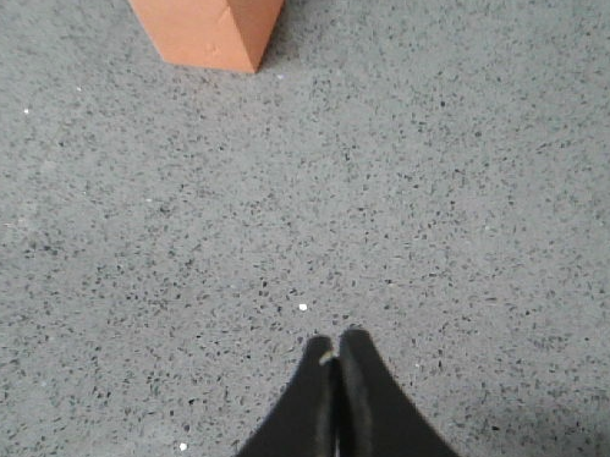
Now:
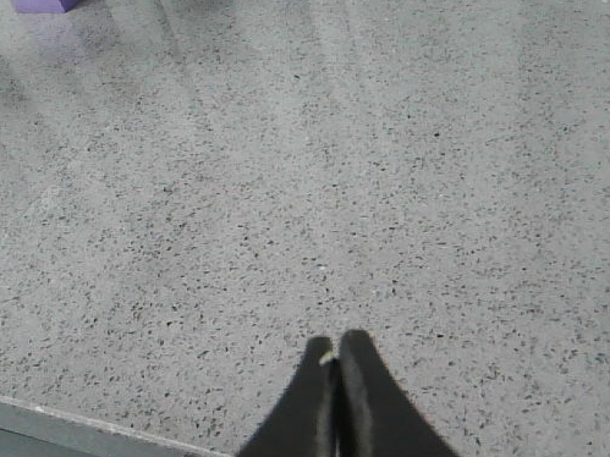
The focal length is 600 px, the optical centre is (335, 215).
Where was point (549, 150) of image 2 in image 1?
[609, 166]
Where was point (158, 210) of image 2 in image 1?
[158, 240]
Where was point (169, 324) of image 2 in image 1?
[191, 403]
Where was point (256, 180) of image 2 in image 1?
[267, 198]
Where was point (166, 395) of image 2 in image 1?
out of view
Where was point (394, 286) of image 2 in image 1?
[438, 358]
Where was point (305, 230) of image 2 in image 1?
[331, 275]
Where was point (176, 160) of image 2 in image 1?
[169, 165]
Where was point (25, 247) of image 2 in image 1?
[11, 289]
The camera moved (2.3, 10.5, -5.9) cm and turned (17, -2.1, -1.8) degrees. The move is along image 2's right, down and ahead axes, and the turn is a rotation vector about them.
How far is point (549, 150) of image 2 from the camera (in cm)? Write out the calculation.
Match in image 1: (609, 166)
Lens distortion: small
Corrected for the turn = (609, 166) rotated by (-17, 2.1, 1.8) degrees = (641, 356)
Parallax in y = 356 − 150 = 206 px
Pixels from centre = 356 − 215 = 141 px
Depth = (focal length × move down − pixels from centre × move ahead) / parallax = (600 × 10.5 − 141 × (-5.9)) / 206 = (6300 − (-831.9)) / 206 = 7131.9 / 206 = 34.6 cm
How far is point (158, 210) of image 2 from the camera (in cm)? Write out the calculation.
Match in image 1: (158, 240)
Lens distortion: small
Corrected for the turn = (158, 240) rotated by (-17, 2.1, 1.8) degrees = (169, 419)
Parallax in y = 419 − 210 = 209 px
Pixels from centre = 419 − 215 = 204 px
Depth = (focal length × move down − pixels from centre × move ahead) / parallax = (600 × 10.5 − 204 × (-5.9)) / 209 = (6300 − (-1203.6)) / 209 = 7503.6 / 209 = 35.9 cm
